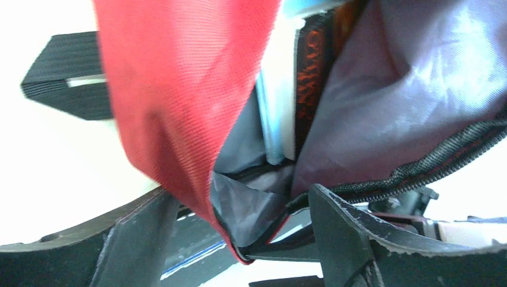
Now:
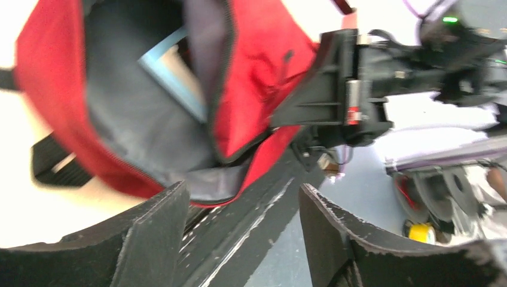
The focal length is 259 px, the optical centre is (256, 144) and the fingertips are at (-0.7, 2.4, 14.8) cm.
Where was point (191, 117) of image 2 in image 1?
[259, 122]
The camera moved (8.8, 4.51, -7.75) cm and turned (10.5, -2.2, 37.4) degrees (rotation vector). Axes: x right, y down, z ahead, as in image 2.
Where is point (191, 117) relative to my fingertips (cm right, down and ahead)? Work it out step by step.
Match in image 1: (259, 122)
Lens distortion: small
Without the rotation = (259, 122) rotated by (-10.5, 2.2, -37.4) degrees = (269, 166)
Parallax in x = 269 - 191 = 78 px
Pixels from centre = 269 - 256 = 13 px
Depth = (focal length · move right - pixels from centre · move ahead) / parallax = (259 · 8.8 - 13 · (-7.75)) / 78 = (2279.2 - (-100.75)) / 78 = 2379.95 / 78 = 30.5 cm
Right of the camera = (x - centre x) · depth / focal length = (191 - 256) · 30.5 / 259 = -7.7 cm
Down from the camera = (y - centre y) · depth / focal length = (117 - 144) · 30.5 / 259 = -3.2 cm
From the fingertips = (right, down, depth) - fingertips = (-7.7, -3.2, 30.5) - (-0.7, 2.4, 14.8) = (-7.0, -5.6, 15.7) cm
Is that point where the fingertips would close? no
